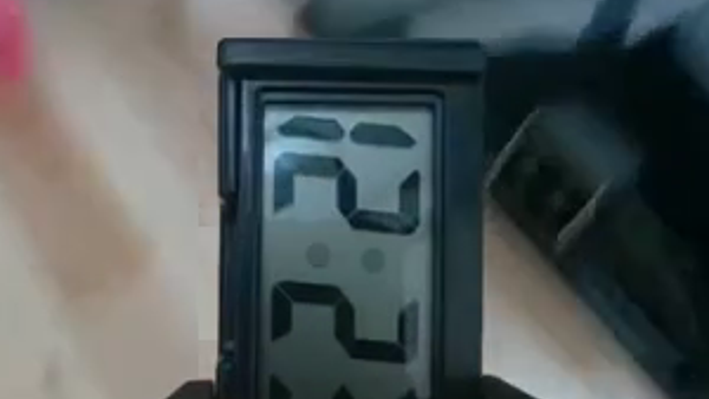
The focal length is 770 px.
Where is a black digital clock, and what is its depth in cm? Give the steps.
Location: (350, 166)
Endpoints: (221, 281), (481, 283)
Span in pixels = √((481 - 221)² + (283 - 281)²) = 260 px
True span ≈ 3.4 cm
Distance from the camera = focal length × true span / span in pixels = 770 × 3.4 / 260 = 10.1 cm
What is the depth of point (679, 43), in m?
0.737
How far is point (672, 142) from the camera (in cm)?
71.2
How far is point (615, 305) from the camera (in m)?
0.312
